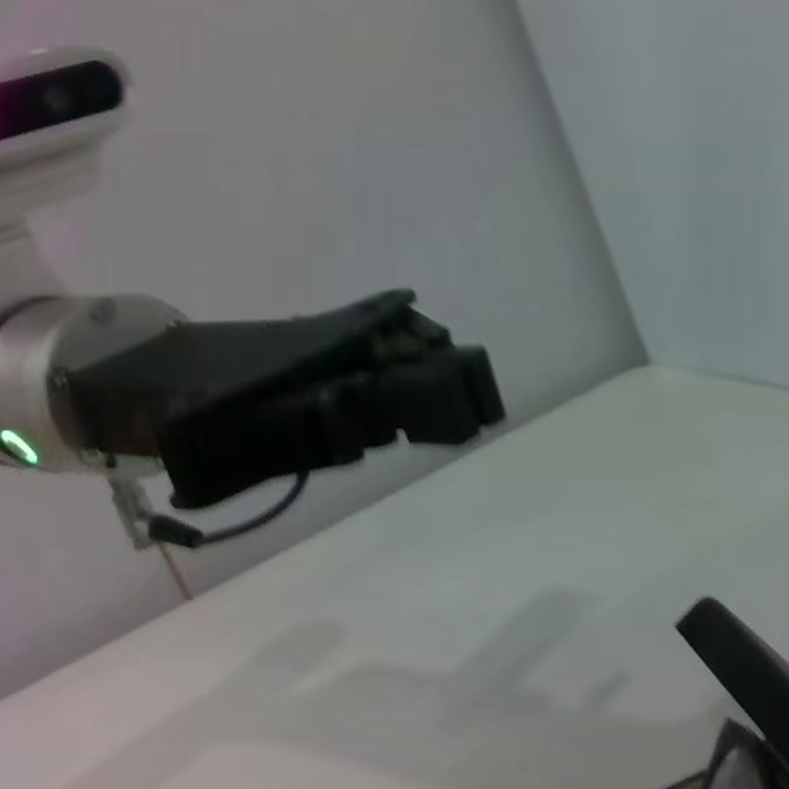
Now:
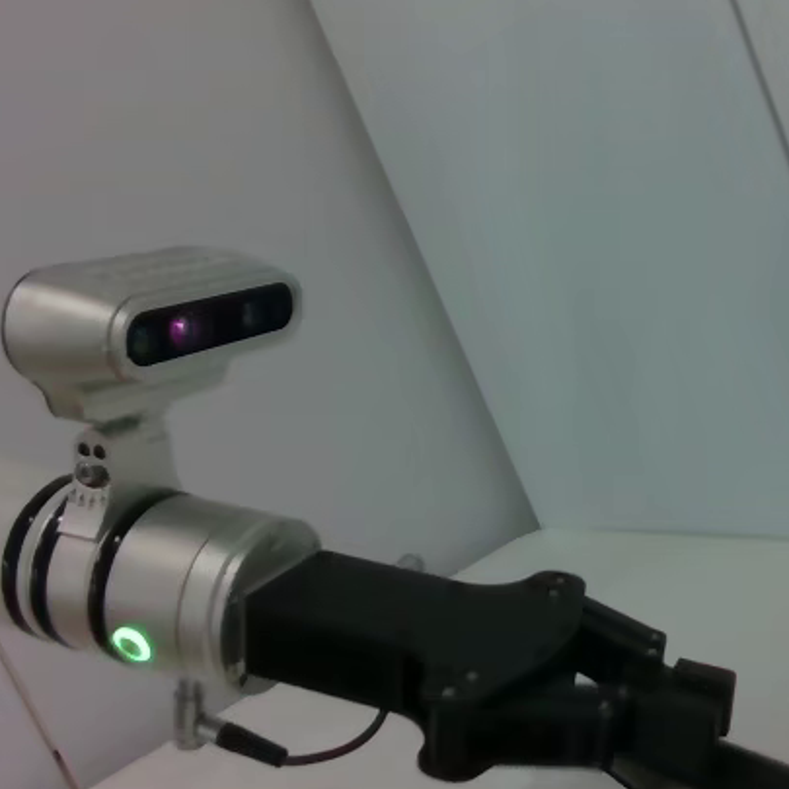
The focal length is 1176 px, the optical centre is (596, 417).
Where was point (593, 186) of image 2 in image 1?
[729, 9]
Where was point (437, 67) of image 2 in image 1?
out of view
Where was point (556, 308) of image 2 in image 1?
[677, 140]
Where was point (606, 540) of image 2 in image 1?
[714, 388]
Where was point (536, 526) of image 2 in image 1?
[644, 361]
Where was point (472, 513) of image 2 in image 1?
[576, 343]
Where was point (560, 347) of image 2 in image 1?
[678, 182]
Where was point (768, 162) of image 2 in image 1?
out of view
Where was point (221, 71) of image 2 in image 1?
out of view
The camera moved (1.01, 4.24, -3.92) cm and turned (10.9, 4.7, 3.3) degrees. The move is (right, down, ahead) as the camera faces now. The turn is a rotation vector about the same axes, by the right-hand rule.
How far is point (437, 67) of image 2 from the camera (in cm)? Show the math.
Same point in image 1: out of view, so can't triangulate
Estimated depth ≈ 78.4 cm
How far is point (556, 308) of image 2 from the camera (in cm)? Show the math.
Same point in image 1: (677, 140)
Lens distortion: small
With the camera's turn undone = (677, 140) rotated by (-10.9, -4.7, -3.3) degrees = (570, 368)
Shift in y = 368 − 308 = 60 px
Pixels from centre = 368 − 417 = -49 px
Depth = (focal length × move down − pixels from centre × move ahead) ÷ shift = (1176 × 4.24 − (-49) × (-3.92)) ÷ 60 = (4986.24 − 192.08) ÷ 60 = 4794.16 ÷ 60 = 79.9 cm
